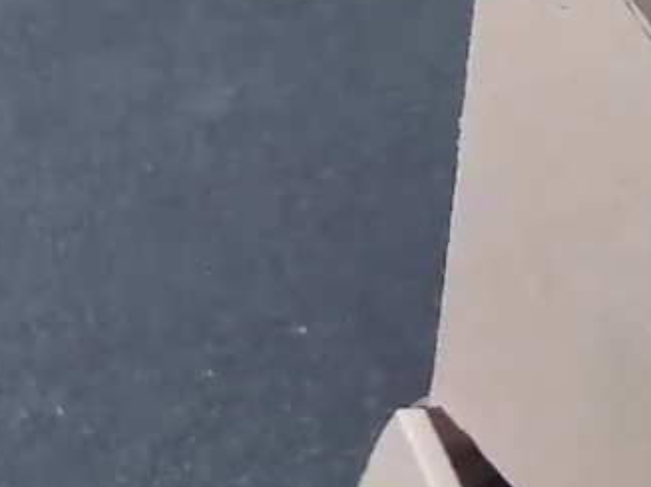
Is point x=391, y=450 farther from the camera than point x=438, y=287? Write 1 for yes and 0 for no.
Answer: 0
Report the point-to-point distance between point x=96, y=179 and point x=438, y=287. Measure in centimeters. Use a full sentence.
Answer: The distance separating point x=96, y=179 and point x=438, y=287 is roughly 10.9 cm.
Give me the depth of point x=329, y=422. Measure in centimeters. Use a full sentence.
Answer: The estimated depth of point x=329, y=422 from the camera is 30.4 cm.
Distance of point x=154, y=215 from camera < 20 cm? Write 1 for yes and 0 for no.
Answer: 0
